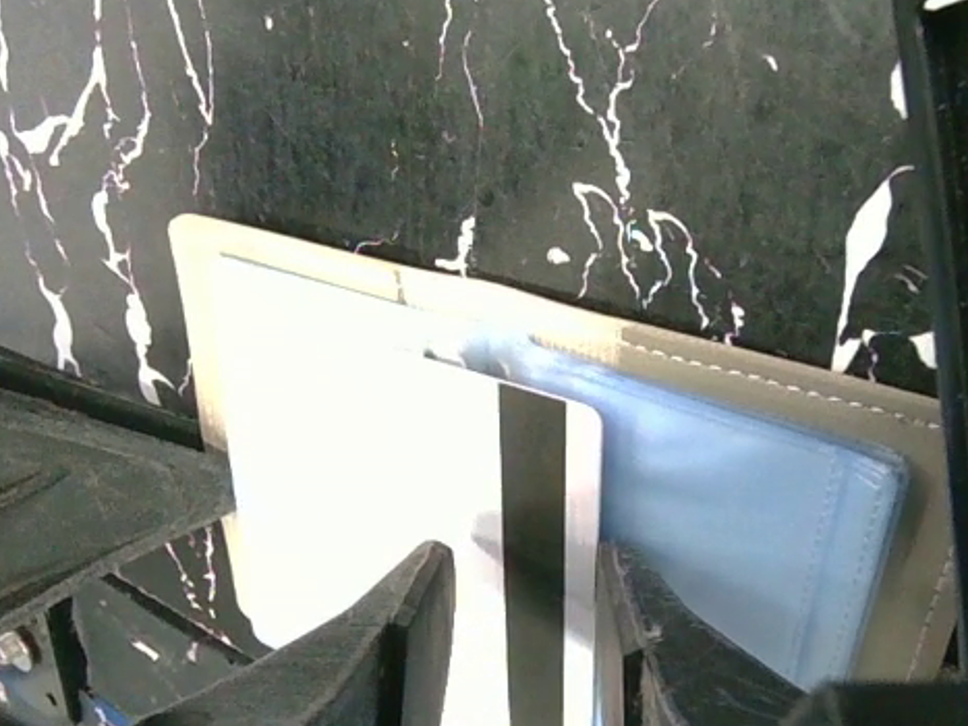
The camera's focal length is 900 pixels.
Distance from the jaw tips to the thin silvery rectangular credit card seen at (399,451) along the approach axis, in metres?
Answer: 0.03 m
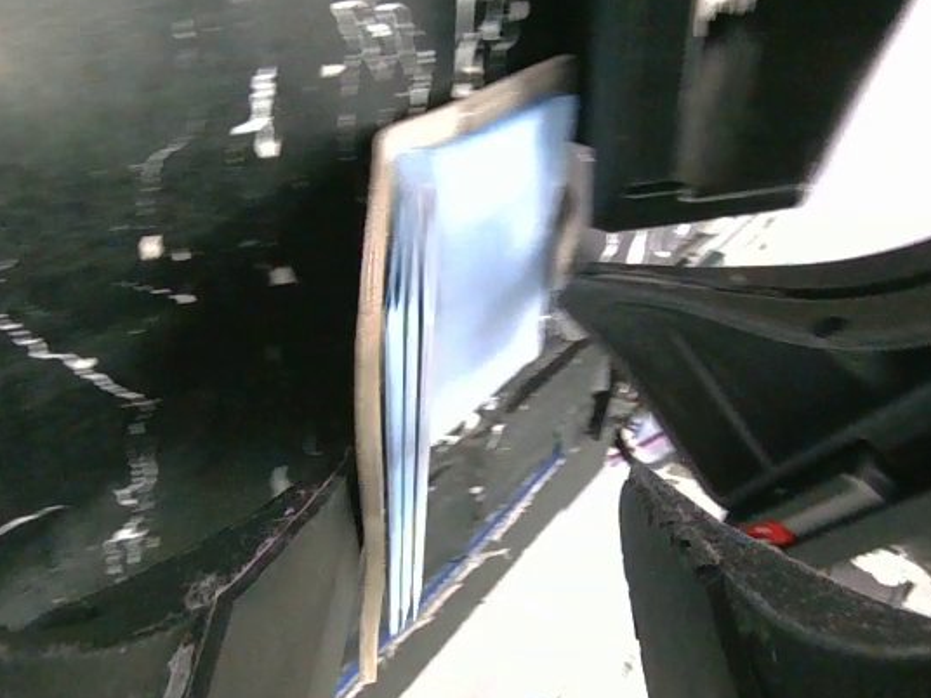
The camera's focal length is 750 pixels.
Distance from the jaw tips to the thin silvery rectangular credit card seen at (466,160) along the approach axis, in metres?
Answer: 0.08 m
